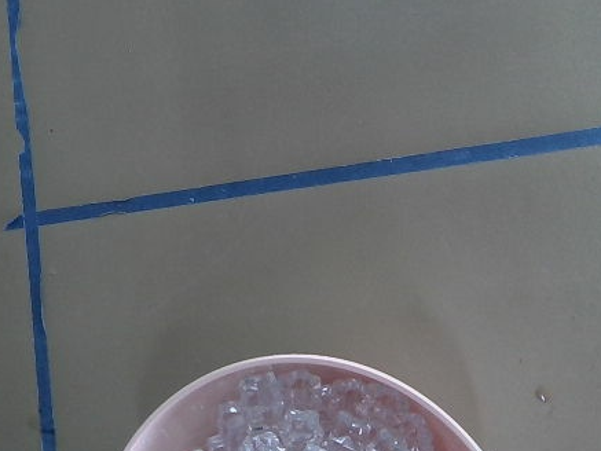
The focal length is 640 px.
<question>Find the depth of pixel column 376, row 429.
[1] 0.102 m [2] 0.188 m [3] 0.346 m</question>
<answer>3</answer>
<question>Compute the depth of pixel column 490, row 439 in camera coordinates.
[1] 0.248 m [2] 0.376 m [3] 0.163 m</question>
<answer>2</answer>
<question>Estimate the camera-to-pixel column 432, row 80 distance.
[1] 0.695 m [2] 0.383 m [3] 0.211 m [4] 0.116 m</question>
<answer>2</answer>
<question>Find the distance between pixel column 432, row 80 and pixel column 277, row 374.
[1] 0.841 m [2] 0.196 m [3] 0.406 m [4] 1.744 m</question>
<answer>2</answer>
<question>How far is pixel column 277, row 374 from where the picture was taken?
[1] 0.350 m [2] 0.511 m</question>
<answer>1</answer>
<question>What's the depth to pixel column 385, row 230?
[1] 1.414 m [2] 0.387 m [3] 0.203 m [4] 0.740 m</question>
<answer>2</answer>
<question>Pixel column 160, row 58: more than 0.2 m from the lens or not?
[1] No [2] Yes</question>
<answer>2</answer>
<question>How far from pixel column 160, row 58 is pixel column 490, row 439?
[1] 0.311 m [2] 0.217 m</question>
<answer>1</answer>
